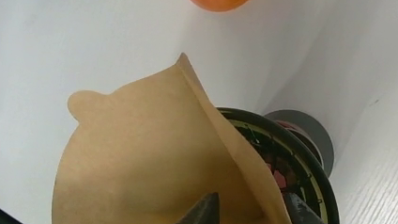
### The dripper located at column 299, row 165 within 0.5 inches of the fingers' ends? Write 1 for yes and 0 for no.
0

